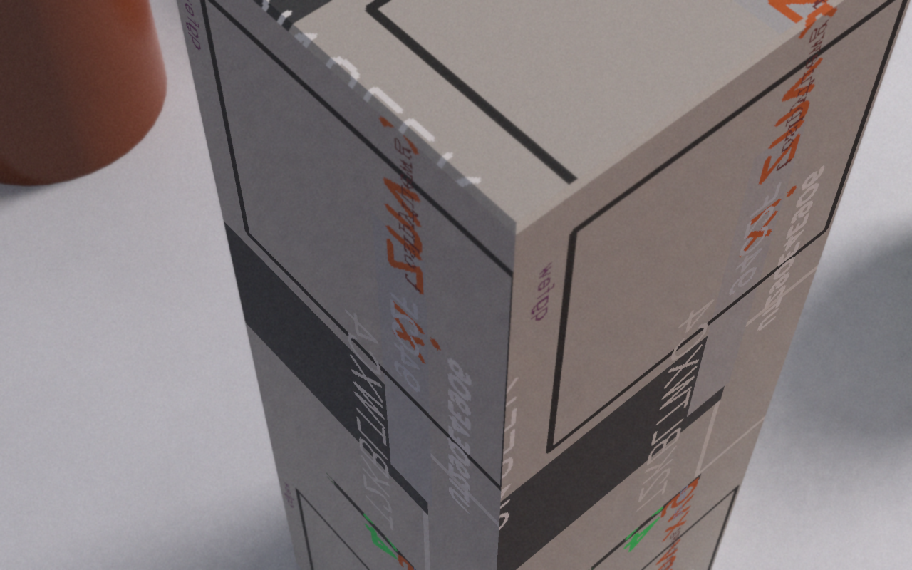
Operator: I need the actual distance from the point at x=177, y=261 to the point at x=691, y=70, not the on-screen one. Use a full sentence.
Robot: Measured in 3D, the distance from the point at x=177, y=261 to the point at x=691, y=70 is 0.255m.
Operator: I need the actual distance from the point at x=392, y=330 to the point at x=75, y=522, not the on-screen one. Use a full sentence.
Robot: Measured in 3D, the distance from the point at x=392, y=330 to the point at x=75, y=522 is 0.182m.
Operator: I need the actual distance from the point at x=221, y=99 to the point at x=628, y=171, not the on-screen one. Use a full sentence.
Robot: Measured in 3D, the distance from the point at x=221, y=99 to the point at x=628, y=171 is 0.068m.
Operator: distance camera the point at x=187, y=94
Use a full sentence.
Robot: The distance between the lens and the point at x=187, y=94 is 0.440m.
Operator: Which one is more distant from the lens: the point at x=392, y=330 or the point at x=177, y=261? Use a full sentence.
Robot: Checking the point at x=392, y=330 against the point at x=177, y=261, the farther from the camera turns out to be the point at x=177, y=261.
